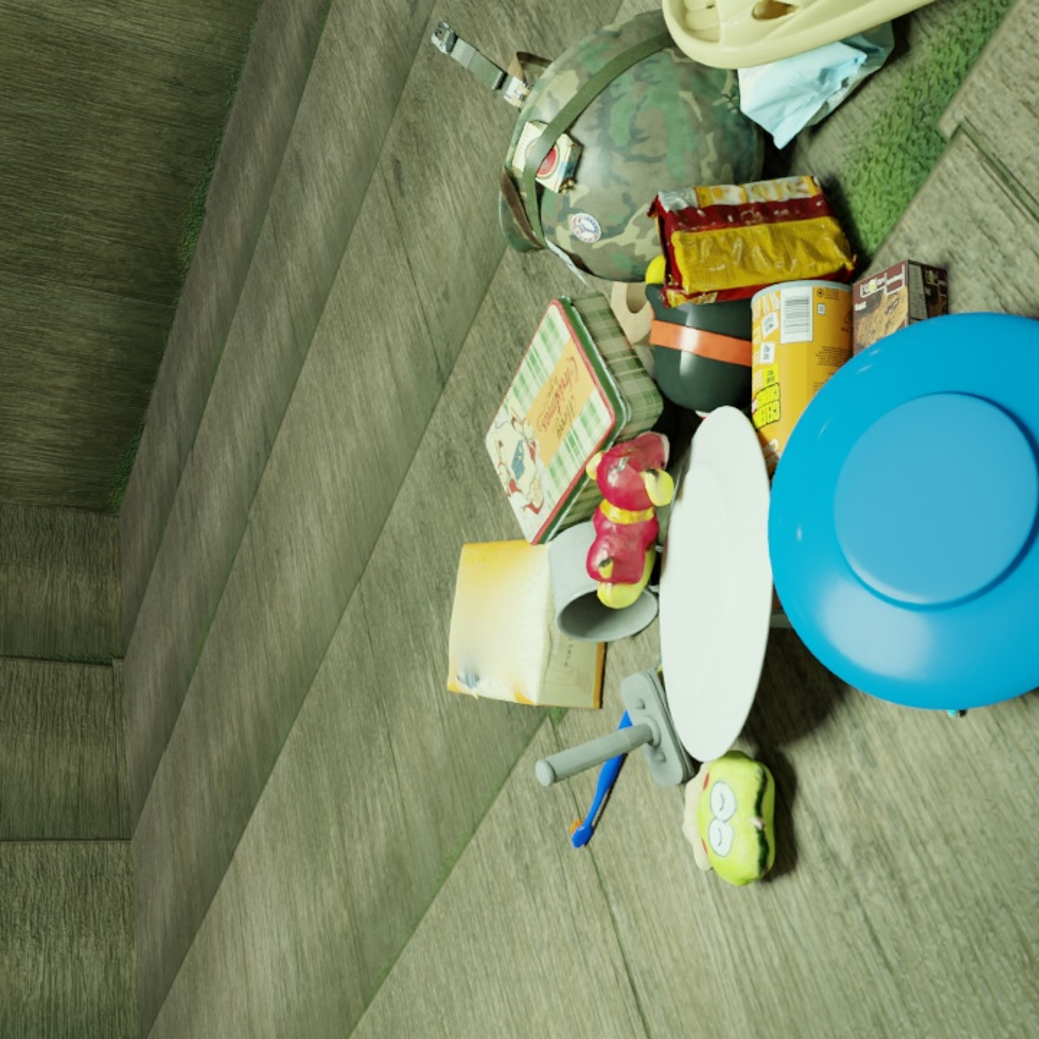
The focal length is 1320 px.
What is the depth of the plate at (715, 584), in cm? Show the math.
Edges: (718, 409), (715, 759)
Real size parallel to the image plane ≈ 24.0 cm
Size in the image = √((718 − 715)² + (759 − 409)²) = 350 px
Depth = focal length × real size / size in the image = 1320 × 24.0 / 350 = 90.5 cm
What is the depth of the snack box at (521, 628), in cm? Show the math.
Edges: (523, 541), (523, 705)
Real size parallel to the image plane ≈ 14.9 cm
Size in the image = 705 − 541 = 164 px
Depth = focal length × real size / size in the image = 1320 × 14.9 / 164 = 119.9 cm
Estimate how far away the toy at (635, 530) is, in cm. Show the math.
Edges: (631, 438), (629, 607)
Real size parallel to the image plane ≈ 12.3 cm
Size in the image = √((631 − 629)² + (607 − 438)²) = 169 px
Depth = focal length × real size / size in the image = 1320 × 12.3 / 169 = 96.1 cm
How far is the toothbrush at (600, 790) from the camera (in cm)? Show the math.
Edges: (632, 720), (575, 849)
Real size parallel to the image plane ≈ 11.6 cm
Size in the image = √((632 − 575)² + (849 − 720)²) = 141 px
Depth = focal length × real size / size in the image = 1320 × 11.6 / 141 = 108.6 cm
